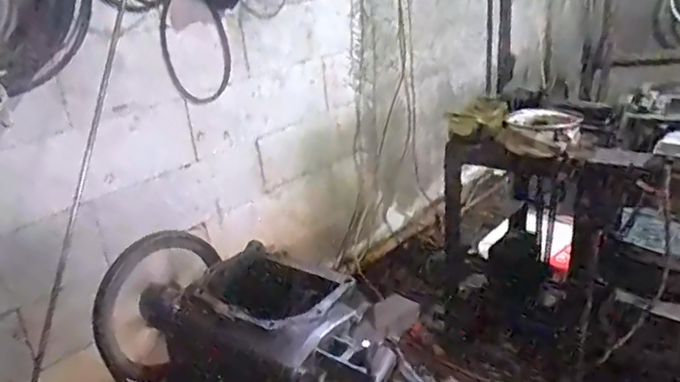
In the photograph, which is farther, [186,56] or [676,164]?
[186,56]

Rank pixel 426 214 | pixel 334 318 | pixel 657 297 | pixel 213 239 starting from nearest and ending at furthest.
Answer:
pixel 334 318
pixel 657 297
pixel 213 239
pixel 426 214

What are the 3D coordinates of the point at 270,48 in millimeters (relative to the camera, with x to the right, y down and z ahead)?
(-222, -452, 1767)

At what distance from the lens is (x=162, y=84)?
4.908 ft

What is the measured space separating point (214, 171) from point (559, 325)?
1073 millimetres

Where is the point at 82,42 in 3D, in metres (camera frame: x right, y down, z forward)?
(-0.582, -0.337, 1.224)

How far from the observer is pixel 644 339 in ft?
4.755

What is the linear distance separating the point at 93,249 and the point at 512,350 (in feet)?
3.791

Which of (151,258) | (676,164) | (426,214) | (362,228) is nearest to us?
(151,258)

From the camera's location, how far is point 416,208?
2.538m

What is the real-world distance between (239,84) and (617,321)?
1.221 meters

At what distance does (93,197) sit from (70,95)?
10.77 inches

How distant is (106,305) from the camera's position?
76.8 centimetres

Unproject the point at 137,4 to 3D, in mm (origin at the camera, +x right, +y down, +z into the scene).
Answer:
(-513, -472, 1386)

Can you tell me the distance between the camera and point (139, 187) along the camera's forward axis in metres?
1.514

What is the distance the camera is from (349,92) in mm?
2105

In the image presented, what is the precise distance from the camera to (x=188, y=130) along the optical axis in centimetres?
160.0

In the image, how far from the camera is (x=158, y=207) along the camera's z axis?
1.586 metres

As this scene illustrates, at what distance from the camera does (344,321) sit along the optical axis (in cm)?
65.8

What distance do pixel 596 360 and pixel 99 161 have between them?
1363mm

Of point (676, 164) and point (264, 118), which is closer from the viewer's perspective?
point (676, 164)

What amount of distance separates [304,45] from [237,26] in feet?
1.004

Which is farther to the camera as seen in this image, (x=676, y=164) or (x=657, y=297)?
(x=657, y=297)
